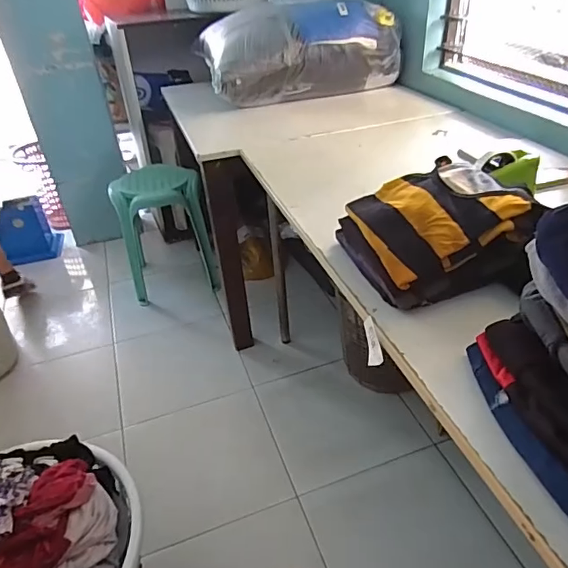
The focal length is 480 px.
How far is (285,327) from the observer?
5.380 feet

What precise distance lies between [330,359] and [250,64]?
0.927 metres

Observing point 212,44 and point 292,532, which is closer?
point 292,532

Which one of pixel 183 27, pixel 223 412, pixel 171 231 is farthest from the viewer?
pixel 171 231

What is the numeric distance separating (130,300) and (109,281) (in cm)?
19.5

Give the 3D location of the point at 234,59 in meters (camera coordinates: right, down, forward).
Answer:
(-0.143, -0.655, 1.423)

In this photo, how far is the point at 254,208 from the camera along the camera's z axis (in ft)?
6.884

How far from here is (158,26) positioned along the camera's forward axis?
71.04 inches

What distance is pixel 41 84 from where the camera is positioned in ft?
6.163

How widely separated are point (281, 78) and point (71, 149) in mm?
1044

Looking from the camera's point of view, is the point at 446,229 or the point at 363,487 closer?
the point at 446,229

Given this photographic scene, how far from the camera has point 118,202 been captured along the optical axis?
1.726 metres

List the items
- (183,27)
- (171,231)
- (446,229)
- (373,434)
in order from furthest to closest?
(171,231)
(183,27)
(373,434)
(446,229)

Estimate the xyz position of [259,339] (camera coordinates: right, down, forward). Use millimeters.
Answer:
(-82, 189, 1646)

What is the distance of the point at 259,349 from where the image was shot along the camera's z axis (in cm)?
165.0

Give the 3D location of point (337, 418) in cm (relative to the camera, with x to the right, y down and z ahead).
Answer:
(15.3, 38.6, 137.7)

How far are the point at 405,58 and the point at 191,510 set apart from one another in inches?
58.56

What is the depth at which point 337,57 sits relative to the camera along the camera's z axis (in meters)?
1.479

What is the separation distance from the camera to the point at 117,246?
2.283m

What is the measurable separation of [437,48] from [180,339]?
1.354m

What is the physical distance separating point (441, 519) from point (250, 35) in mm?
1373

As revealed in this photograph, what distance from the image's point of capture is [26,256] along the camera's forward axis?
2149 mm

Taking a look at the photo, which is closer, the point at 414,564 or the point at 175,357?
the point at 414,564
